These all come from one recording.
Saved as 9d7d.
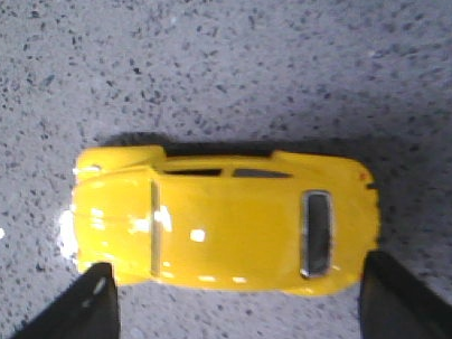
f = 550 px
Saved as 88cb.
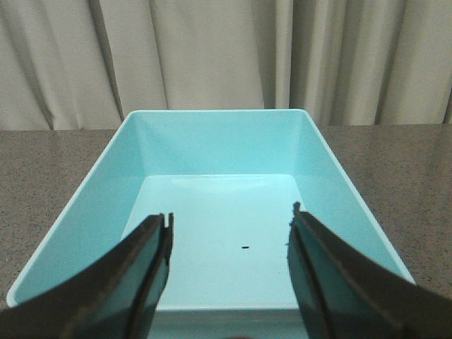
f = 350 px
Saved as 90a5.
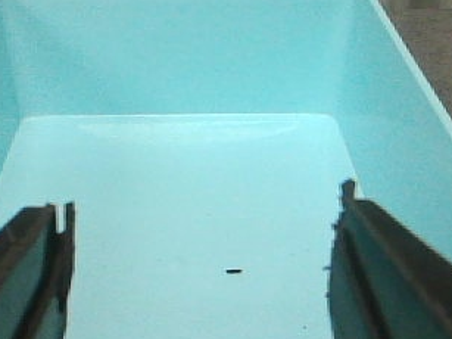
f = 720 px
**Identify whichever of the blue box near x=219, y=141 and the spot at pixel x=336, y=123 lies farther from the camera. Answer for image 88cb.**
the spot at pixel x=336, y=123

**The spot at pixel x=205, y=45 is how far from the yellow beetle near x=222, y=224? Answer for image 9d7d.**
0.070 m

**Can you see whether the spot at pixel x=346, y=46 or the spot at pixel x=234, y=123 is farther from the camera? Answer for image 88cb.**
the spot at pixel x=346, y=46

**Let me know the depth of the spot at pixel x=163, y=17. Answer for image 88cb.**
0.597 m

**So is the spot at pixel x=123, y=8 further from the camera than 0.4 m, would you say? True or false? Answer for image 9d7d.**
false

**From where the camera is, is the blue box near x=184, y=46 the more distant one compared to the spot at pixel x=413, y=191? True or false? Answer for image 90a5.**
true

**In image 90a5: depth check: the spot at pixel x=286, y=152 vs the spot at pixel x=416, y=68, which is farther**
the spot at pixel x=286, y=152

